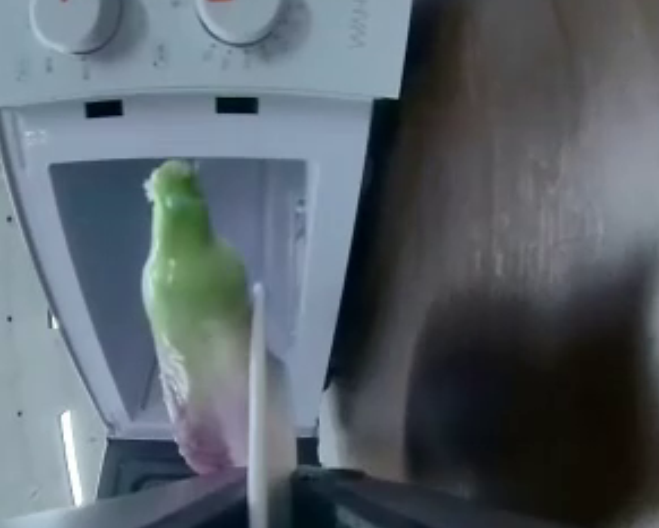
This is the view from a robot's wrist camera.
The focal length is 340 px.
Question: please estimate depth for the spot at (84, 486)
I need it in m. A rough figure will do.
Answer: The spot at (84, 486) sits 3.1 metres from the camera.

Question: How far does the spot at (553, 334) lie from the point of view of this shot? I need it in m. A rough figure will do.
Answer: By my estimate, the spot at (553, 334) is 0.1 metres from the camera.

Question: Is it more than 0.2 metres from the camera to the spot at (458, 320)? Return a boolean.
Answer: false

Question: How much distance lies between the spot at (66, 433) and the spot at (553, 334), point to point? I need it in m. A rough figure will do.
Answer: As the crow flies, the spot at (66, 433) to the spot at (553, 334) is 4.8 metres.

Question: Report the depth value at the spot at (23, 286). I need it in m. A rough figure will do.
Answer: From the lens, the spot at (23, 286) is about 2.8 metres away.

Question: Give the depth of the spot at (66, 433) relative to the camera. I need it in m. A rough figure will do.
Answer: The estimated depth of the spot at (66, 433) from the camera is 3.1 metres.

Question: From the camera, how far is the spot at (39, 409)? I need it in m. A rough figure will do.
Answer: The depth of the spot at (39, 409) is 2.9 metres.

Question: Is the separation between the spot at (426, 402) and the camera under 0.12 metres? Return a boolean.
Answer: false

